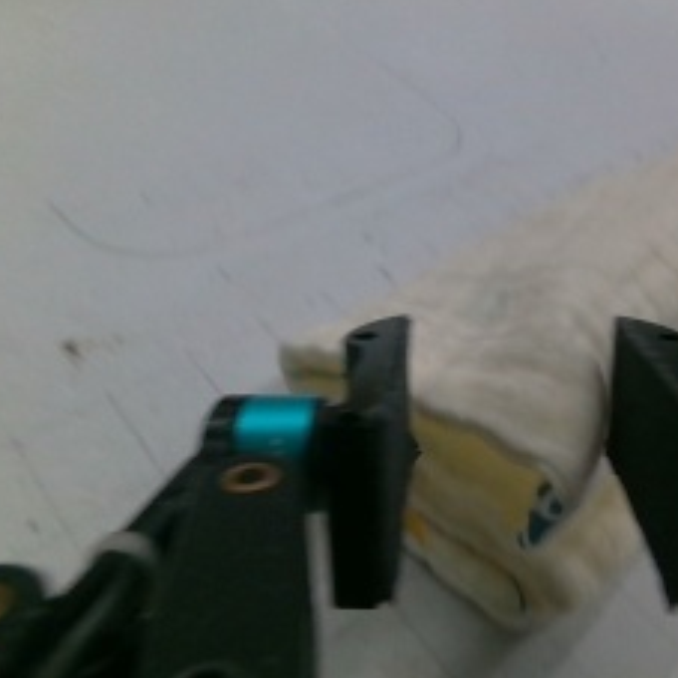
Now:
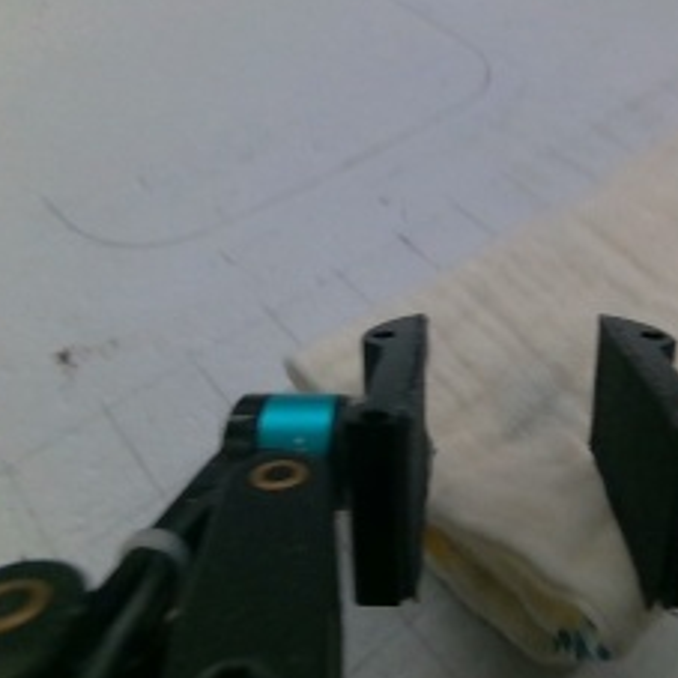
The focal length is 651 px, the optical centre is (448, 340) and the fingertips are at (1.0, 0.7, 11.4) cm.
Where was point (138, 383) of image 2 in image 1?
[141, 376]
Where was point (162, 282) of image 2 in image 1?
[164, 288]
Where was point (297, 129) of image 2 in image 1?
[288, 166]
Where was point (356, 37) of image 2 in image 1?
[343, 91]
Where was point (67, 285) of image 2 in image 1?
[72, 283]
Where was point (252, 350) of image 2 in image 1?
[248, 356]
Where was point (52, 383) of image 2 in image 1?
[58, 370]
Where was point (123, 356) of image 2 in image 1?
[128, 352]
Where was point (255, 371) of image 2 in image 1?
[250, 374]
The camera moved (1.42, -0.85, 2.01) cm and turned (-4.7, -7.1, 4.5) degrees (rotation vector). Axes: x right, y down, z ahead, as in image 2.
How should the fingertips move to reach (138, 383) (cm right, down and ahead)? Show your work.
In image 1: (141, 376)
Lens distortion: small
Corrected for the turn = (141, 376) rotated by (4.7, 7.1, -4.5) degrees = (237, 342)
Shift in x = 237 − 138 = 99 px
Pixels from centre = 237 − 448 = -211 px
Depth = (focal length × move right − pixels from centre × move ahead) ÷ shift = (651 × 1.42 − (-211) × 2.01) ÷ 99 = (924.42 − (-424.11)) ÷ 99 = 1348.53 ÷ 99 = 13.6 cm
Right of the camera = (x − centre x) × depth ÷ focal length = (138 − 448) × 13.6 ÷ 651 = -6.5 cm
Down from the camera = (y − centre y) × depth ÷ focal length = (383 − 340) × 13.6 ÷ 651 = 0.9 cm
Offset = (right, down, depth) − fingertips = (-6.5, 0.9, 13.6) − (1.0, 0.7, 11.4) = (-7.5, 0.2, 2.2) cm
Is that point where the fingertips would close? no
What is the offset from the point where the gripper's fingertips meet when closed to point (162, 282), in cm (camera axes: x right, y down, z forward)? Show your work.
In image 1: (164, 288)
Lens distortion: small
Corrected for the turn = (164, 288) rotated by (4.7, 7.1, -4.5) degrees = (249, 256)
Shift in x = 249 − 162 = 87 px
Pixels from centre = 249 − 448 = -199 px
Depth = (focal length × move right − pixels from centre × move ahead) ÷ shift = (651 × 1.42 − (-199) × 2.01) ÷ 87 = (924.42 − (-399.99)) ÷ 87 = 1324.41 ÷ 87 = 15.2 cm
Right of the camera = (x − centre x) × depth ÷ focal length = (162 − 448) × 15.2 ÷ 651 = -6.7 cm
Down from the camera = (y − centre y) × depth ÷ focal length = (282 − 340) × 15.2 ÷ 651 = -1.4 cm
Offset = (right, down, depth) − fingertips = (-6.7, -1.4, 15.2) − (1.0, 0.7, 11.4) = (-7.7, -2.1, 3.8) cm
Is that point where the fingertips would close? no
